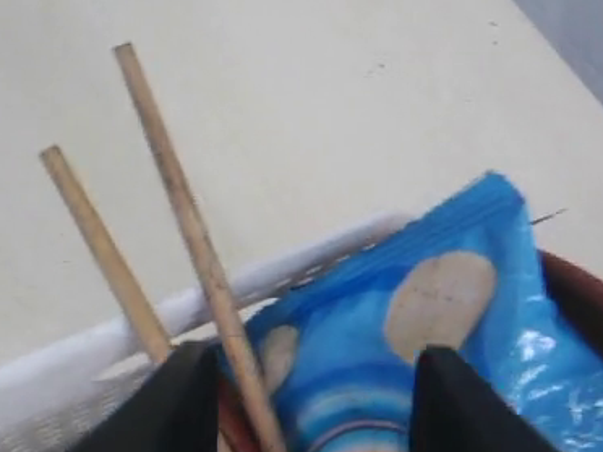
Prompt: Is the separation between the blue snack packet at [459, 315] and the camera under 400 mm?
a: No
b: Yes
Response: b

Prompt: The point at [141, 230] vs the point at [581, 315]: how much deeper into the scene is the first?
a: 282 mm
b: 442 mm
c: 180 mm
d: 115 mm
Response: d

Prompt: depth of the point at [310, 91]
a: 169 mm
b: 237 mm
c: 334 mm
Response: c

